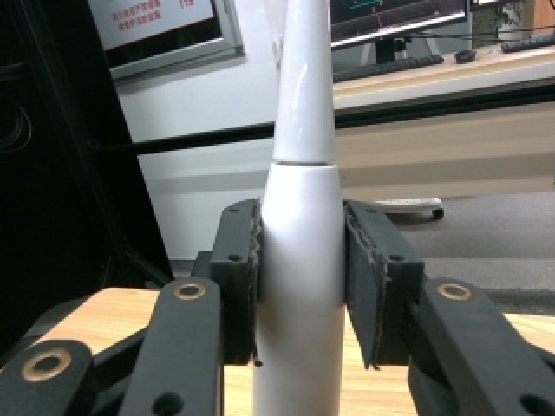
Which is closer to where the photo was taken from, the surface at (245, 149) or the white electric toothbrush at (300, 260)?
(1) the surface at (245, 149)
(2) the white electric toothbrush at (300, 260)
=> 2
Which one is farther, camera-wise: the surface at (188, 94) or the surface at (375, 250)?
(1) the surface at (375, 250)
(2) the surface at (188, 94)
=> 2
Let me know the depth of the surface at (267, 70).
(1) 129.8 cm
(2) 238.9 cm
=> 1
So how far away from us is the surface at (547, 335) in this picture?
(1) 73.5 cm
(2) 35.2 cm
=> 2
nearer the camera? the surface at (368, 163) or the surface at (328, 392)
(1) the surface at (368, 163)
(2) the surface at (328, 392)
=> 2
